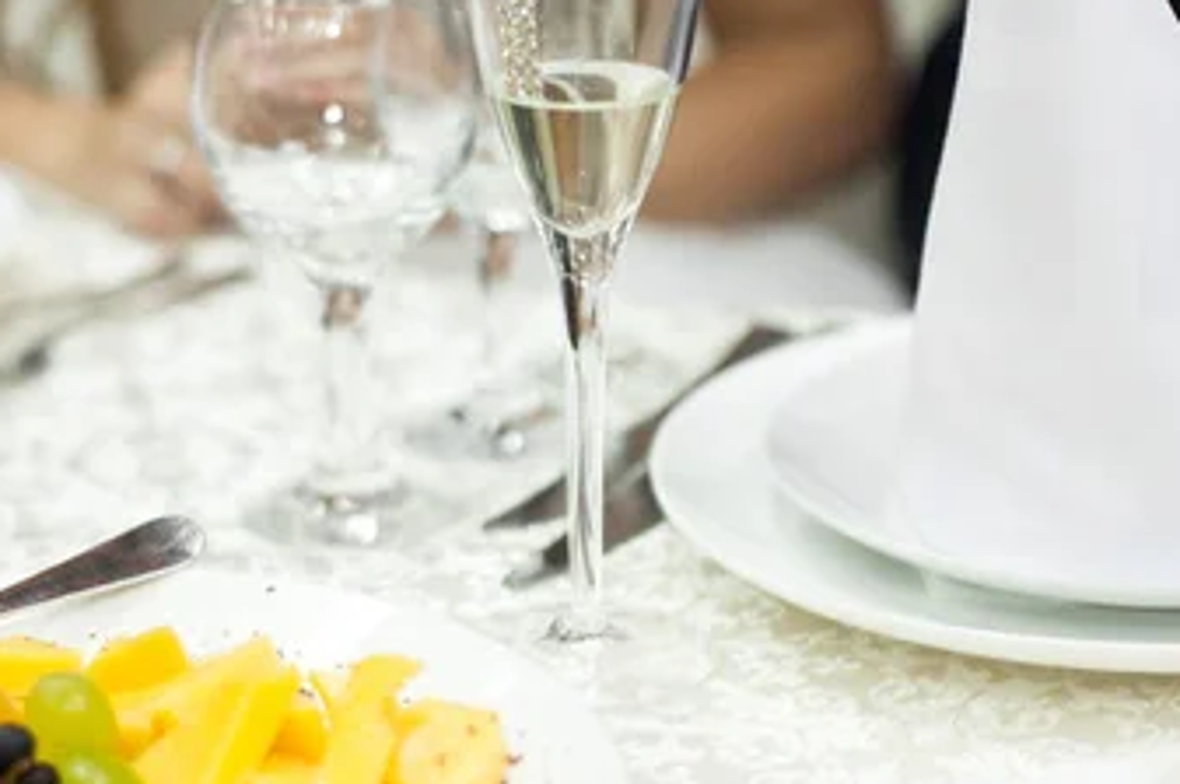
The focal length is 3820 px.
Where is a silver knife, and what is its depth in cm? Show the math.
Location: (635, 435)
Endpoints: (488, 530), (786, 330)
Size in pixels = √((786 - 488)² + (530 - 330)²) = 359 px
Actual size ≈ 9.9 cm
Distance from the camera = focal length × actual size / size in pixels = 3820 × 9.9 / 359 = 105.3 cm
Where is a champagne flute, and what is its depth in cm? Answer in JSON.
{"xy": [604, 29], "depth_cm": 86.6}
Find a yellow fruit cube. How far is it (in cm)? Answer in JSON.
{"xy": [348, 782], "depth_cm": 80.9}
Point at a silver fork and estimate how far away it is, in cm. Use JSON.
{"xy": [19, 596], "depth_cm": 91.1}
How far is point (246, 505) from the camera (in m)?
1.040
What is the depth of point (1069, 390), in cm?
89.8
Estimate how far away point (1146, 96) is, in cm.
88.8
